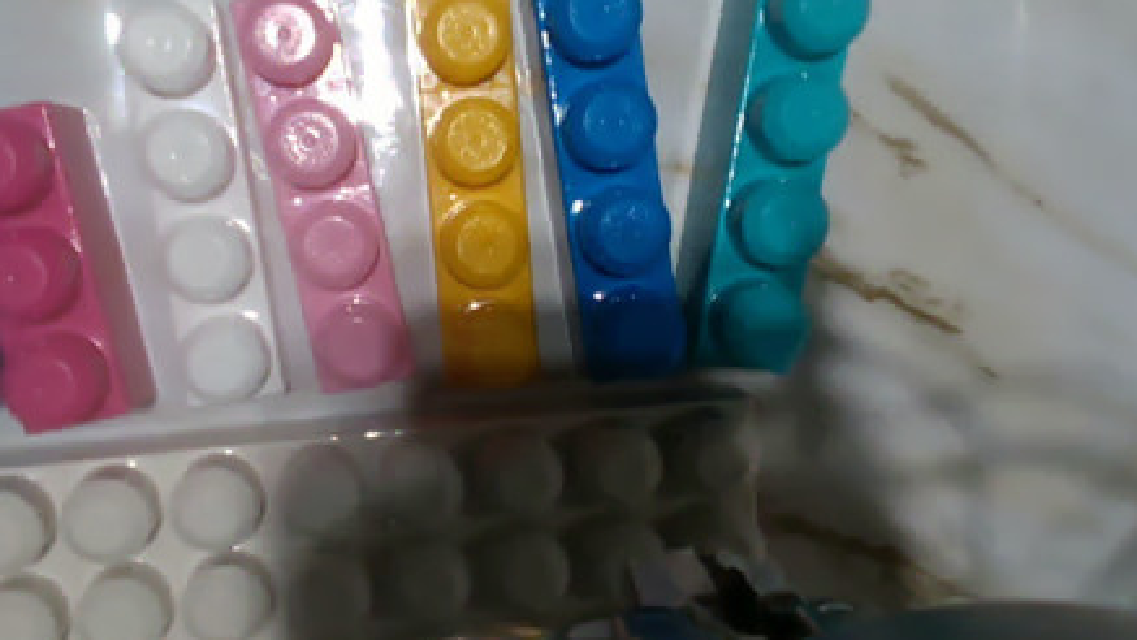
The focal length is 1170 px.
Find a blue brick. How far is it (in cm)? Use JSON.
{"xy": [586, 1], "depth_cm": 33.8}
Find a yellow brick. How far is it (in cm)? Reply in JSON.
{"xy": [459, 16], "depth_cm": 35.4}
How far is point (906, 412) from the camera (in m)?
0.418
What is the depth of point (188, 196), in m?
0.354
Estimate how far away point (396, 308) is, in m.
0.376
